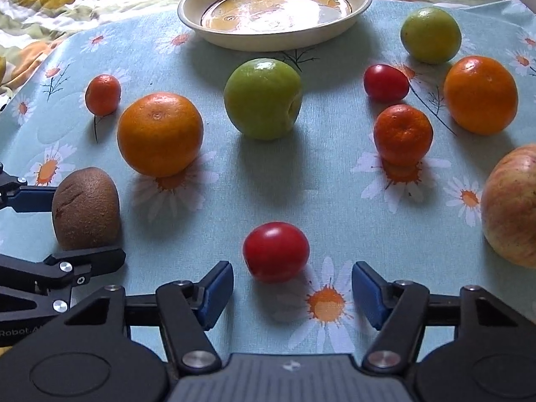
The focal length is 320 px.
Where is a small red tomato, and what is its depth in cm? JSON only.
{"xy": [276, 251], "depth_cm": 15.0}
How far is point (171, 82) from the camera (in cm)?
25.9
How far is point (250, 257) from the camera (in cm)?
15.3
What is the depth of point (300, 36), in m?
0.236
